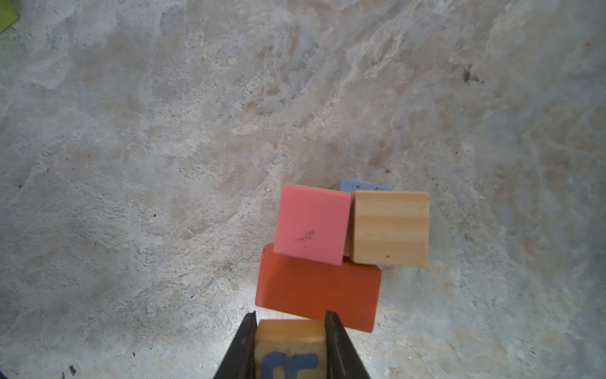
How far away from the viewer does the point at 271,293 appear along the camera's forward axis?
0.108m

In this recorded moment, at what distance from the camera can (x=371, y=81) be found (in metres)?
0.134

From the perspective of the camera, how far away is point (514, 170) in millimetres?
125

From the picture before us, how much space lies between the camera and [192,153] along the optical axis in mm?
146

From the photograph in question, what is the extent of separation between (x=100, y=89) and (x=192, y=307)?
0.161 m

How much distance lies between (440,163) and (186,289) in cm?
18.0

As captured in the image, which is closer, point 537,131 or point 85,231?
point 537,131

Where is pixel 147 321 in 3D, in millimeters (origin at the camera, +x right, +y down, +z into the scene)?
(-100, 75, 148)

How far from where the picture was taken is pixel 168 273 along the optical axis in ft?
0.481

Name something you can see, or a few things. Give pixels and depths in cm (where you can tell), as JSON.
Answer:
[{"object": "lettered block", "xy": [291, 345], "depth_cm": 7.8}, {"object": "blue block", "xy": [360, 187]}]

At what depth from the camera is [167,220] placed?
147 millimetres

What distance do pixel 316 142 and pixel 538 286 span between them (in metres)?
0.152

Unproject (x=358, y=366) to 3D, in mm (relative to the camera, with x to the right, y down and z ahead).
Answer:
(20, 45, 64)

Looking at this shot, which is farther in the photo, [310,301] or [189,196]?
[189,196]

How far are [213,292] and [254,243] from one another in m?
0.041

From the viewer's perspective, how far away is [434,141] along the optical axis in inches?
5.11

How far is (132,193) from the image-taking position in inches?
5.92
